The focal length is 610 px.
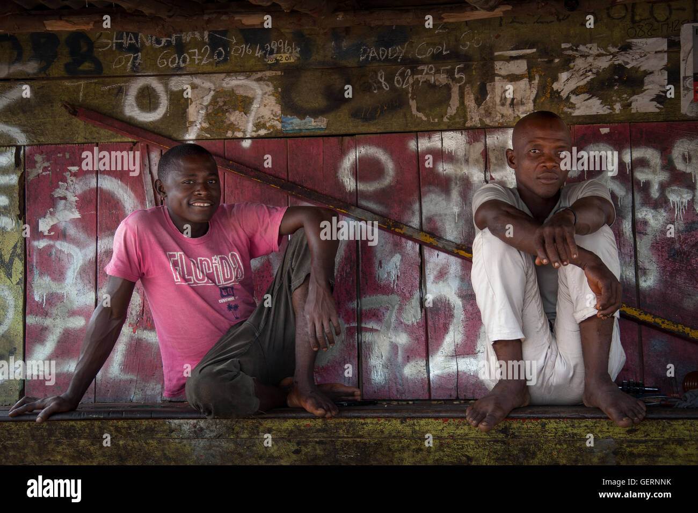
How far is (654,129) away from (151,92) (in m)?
2.73

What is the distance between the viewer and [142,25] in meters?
3.08

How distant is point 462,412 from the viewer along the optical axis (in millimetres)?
2414

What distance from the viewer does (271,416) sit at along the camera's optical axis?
2463 mm

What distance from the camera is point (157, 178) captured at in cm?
304

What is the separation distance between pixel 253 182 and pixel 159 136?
57cm

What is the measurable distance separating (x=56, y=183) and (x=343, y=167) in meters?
1.61

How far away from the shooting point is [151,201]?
3.40m

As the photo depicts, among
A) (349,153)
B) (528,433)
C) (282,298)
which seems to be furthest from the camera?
(349,153)

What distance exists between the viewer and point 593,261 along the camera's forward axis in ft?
7.59

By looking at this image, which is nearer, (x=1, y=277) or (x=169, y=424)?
(x=169, y=424)

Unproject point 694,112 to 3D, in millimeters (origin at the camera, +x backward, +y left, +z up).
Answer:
(-3197, -1800, 751)

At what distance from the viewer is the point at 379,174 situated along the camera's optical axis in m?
3.36

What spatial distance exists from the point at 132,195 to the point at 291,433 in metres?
1.72

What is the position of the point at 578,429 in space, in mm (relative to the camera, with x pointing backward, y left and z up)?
(-2297, -859, -648)

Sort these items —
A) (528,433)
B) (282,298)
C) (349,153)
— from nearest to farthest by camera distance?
(528,433), (282,298), (349,153)

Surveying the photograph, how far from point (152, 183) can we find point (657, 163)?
107 inches

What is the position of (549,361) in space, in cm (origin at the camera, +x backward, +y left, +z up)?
(-246, -80, -42)

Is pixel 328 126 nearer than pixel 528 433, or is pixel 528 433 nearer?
pixel 528 433

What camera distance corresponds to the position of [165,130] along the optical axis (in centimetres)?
341

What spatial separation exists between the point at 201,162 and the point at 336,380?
53.9 inches

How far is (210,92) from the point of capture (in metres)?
3.43

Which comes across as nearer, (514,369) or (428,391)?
(514,369)
